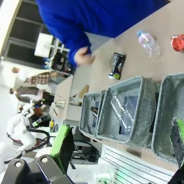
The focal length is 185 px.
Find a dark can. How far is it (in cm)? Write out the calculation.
Pixel: (117, 66)
Edge pixels: (113, 79), (120, 53)
Size in pixels = √((120 − 113)² + (79 − 53)²) = 27 px
Actual size ≈ 12.7 cm
Distance from the camera = focal length × actual size / size in pixels = 185 × 12.7 / 27 = 87.0 cm
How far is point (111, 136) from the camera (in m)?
0.729
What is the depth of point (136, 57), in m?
0.801
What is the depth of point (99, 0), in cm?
84.4
